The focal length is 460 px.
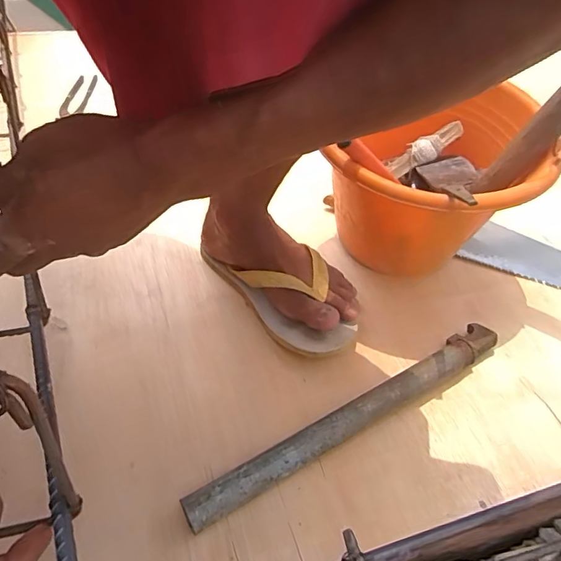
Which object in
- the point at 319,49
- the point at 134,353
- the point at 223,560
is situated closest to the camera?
the point at 319,49

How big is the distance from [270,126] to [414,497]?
1.011 ft

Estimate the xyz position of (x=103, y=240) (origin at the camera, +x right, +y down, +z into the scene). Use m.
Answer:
(-0.104, -0.023, 0.267)

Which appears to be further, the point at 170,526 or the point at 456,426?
the point at 456,426

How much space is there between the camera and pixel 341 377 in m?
0.447

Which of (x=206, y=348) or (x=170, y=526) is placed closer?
(x=170, y=526)

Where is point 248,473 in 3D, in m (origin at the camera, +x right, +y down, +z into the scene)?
(-0.024, 0.147, 0.348)

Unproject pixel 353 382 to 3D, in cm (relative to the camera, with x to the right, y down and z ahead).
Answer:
(7.2, 10.0, 44.5)

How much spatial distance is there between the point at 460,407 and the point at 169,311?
1.033ft

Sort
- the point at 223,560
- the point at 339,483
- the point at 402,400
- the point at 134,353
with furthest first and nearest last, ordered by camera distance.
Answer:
the point at 134,353 > the point at 402,400 > the point at 339,483 > the point at 223,560

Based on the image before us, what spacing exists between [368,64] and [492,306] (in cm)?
40.1

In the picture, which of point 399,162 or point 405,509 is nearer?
point 405,509

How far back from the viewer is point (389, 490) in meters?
0.366

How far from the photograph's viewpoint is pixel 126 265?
0.557 meters

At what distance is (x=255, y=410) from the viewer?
426mm

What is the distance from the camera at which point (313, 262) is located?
0.510 m

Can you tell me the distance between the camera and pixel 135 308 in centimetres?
51.0

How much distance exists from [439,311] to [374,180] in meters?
0.194

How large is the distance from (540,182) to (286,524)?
1.206 feet

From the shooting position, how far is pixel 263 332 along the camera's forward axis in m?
0.493

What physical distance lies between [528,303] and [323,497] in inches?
13.49

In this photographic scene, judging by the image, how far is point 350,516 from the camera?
1.146 ft

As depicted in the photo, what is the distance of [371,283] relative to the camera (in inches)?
21.97
